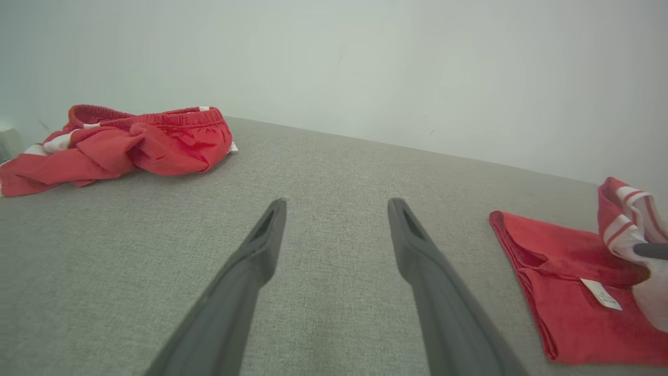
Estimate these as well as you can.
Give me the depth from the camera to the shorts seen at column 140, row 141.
242 mm from the camera.
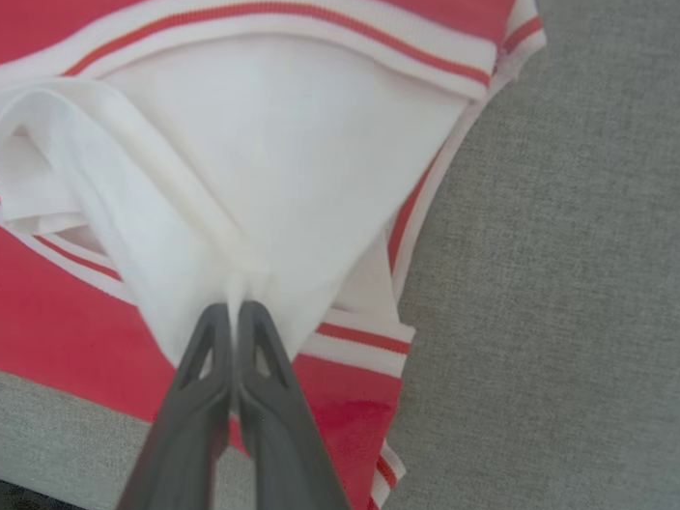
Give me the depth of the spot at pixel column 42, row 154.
129 mm from the camera.
